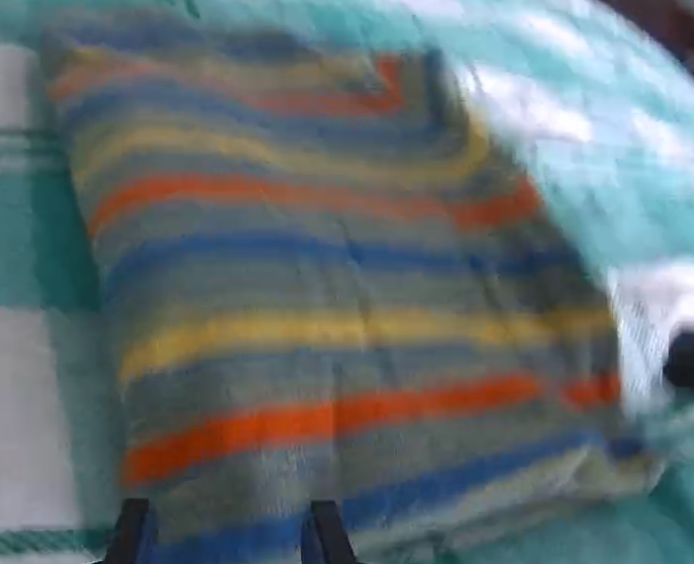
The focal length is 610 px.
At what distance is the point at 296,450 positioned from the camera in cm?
16.3

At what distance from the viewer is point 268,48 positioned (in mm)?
334

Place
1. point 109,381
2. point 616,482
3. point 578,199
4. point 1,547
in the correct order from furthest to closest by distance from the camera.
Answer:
1. point 578,199
2. point 616,482
3. point 109,381
4. point 1,547

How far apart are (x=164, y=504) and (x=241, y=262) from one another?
79mm

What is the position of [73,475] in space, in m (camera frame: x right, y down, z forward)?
(-0.073, 0.052, 0.146)

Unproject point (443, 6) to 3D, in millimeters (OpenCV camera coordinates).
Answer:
(98, -257, 527)

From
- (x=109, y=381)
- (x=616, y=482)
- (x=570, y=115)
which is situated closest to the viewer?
(x=109, y=381)

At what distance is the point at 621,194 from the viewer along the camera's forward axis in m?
0.393

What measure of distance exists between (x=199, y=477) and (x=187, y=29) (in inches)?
10.60

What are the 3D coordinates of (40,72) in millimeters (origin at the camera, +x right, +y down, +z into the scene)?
(-152, -114, 274)

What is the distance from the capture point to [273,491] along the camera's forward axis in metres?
0.155

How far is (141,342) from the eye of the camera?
168 mm

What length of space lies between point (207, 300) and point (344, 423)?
5.4cm

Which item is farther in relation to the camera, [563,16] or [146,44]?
[563,16]

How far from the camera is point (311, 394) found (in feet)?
0.572

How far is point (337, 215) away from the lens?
0.781 ft

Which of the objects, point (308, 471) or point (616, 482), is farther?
point (616, 482)

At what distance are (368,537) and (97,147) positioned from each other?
170 mm

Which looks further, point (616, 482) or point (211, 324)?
point (616, 482)

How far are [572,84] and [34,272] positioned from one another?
0.480 m

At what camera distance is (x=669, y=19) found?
5.221ft

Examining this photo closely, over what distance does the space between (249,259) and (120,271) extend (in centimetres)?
4.2

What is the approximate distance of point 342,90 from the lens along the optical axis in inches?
12.73
